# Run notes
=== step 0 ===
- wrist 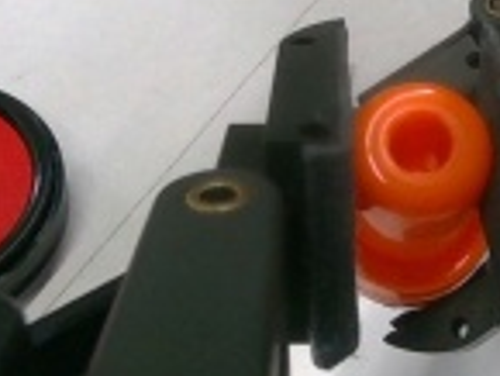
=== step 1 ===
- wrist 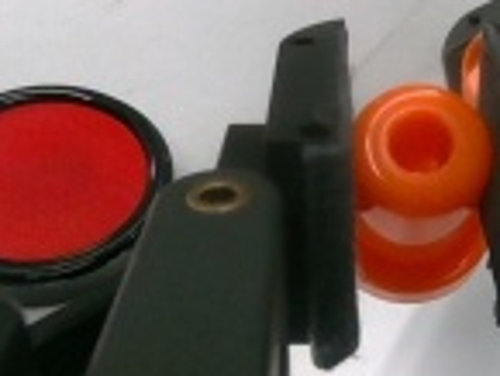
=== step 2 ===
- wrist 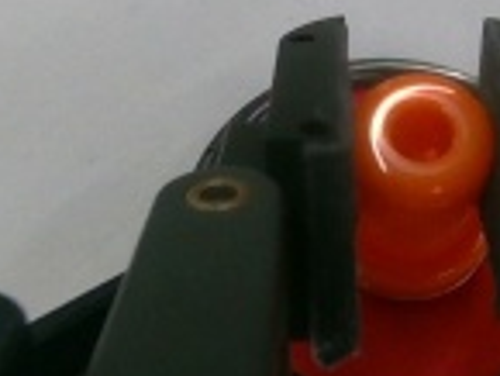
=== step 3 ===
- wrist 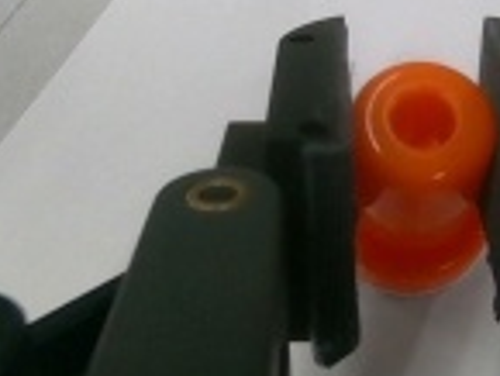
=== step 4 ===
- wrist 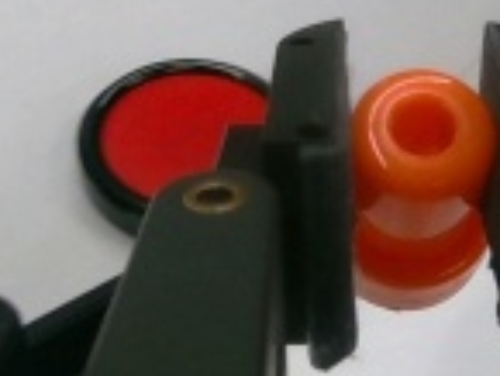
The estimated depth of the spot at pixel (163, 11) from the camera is 29 cm.
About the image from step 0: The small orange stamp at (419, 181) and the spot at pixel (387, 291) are 2 cm apart.
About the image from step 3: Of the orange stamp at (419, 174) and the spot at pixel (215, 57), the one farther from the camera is the spot at pixel (215, 57).
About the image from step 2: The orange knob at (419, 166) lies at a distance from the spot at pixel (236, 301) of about 4 cm.
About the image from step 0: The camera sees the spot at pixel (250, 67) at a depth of 23 cm.
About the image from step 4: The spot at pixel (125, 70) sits 26 cm from the camera.
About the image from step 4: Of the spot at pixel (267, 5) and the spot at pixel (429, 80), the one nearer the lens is the spot at pixel (429, 80).
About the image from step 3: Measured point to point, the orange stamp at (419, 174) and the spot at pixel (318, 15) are 5 cm apart.
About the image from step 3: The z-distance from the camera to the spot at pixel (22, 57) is 14 cm.
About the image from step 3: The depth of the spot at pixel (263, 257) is 7 cm.
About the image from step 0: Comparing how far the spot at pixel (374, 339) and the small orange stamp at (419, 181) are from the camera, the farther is the spot at pixel (374, 339).
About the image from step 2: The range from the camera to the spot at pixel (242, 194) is 7 cm.
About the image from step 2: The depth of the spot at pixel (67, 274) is 13 cm.
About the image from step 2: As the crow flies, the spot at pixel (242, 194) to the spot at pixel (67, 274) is 6 cm.
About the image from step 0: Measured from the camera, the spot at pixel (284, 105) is 9 cm away.
